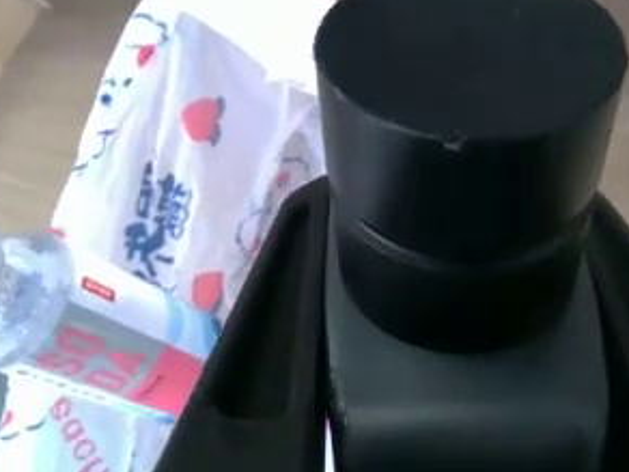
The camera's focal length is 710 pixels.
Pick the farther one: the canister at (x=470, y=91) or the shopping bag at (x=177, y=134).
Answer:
The shopping bag, I'd say.
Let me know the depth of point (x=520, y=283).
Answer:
About 7.5 cm from the camera.
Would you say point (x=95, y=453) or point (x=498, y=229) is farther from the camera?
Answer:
Point (x=95, y=453) sits farther back.
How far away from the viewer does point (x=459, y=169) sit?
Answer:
6.4 cm.
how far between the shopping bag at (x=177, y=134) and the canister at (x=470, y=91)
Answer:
Estimated: 37.3 cm.
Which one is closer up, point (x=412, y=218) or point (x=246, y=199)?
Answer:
Point (x=412, y=218), it seems.
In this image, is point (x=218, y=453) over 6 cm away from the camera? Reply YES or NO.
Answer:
YES
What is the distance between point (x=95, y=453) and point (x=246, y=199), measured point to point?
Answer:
Somewhere around 16.9 cm.
